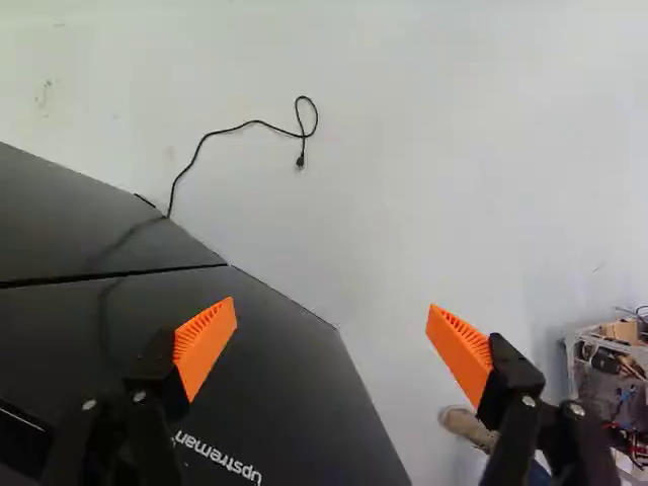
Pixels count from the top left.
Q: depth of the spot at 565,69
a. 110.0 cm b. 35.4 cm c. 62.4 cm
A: a
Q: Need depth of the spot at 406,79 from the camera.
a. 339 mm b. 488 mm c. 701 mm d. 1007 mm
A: d
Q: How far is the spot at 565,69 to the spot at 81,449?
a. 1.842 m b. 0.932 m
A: a
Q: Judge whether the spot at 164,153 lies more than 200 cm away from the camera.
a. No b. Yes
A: a
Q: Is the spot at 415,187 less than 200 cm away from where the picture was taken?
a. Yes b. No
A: a
